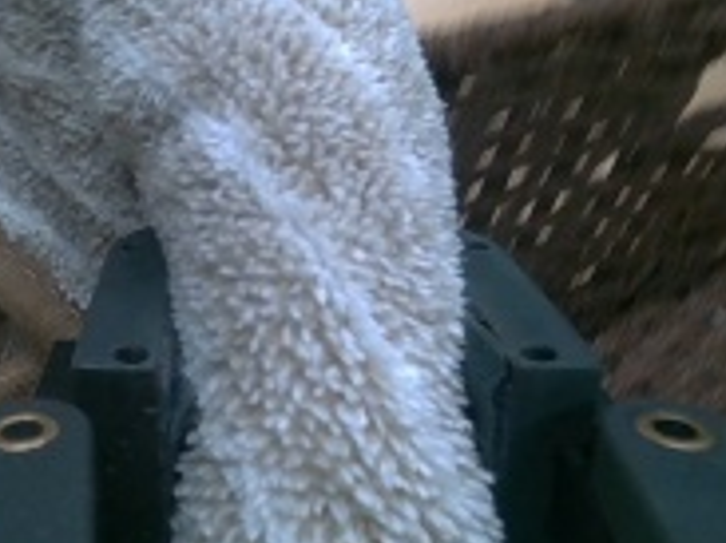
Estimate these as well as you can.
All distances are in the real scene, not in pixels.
Measured point to point, the spot at 192,485 and the spot at 474,172 are 0.14 m apart.
Seen from the camera, of the spot at 497,223 and the spot at 192,485 the further one is the spot at 497,223.
Comparing the spot at 474,172 and the spot at 5,426, the smaller distance from the camera belongs to the spot at 5,426.
The camera is separated from the towel at 243,168 by 0.08 m.
By my estimate, the spot at 263,144 is 0.09 m from the camera.
The spot at 323,513 appears at a camera distance of 0.07 m.
Measured from the camera, the spot at 426,326 is 0.08 m away.
